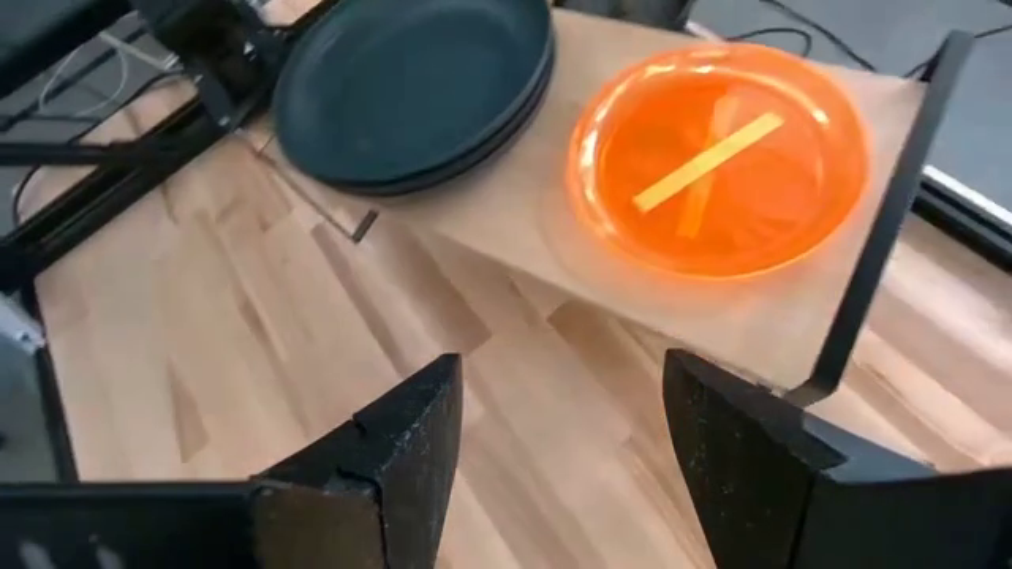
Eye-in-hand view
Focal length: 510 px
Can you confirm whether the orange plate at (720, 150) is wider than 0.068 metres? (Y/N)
Y
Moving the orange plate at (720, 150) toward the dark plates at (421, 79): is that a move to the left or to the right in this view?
left
